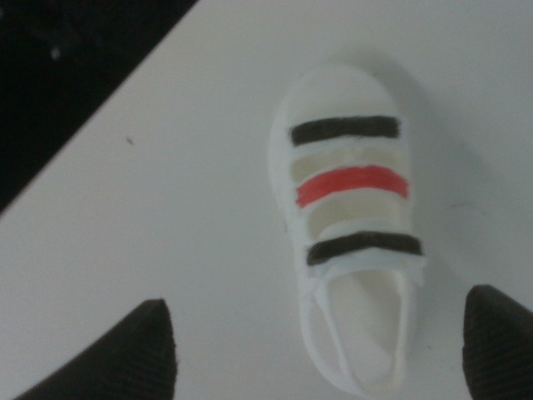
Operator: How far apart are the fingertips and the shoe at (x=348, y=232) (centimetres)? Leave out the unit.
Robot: 6.8
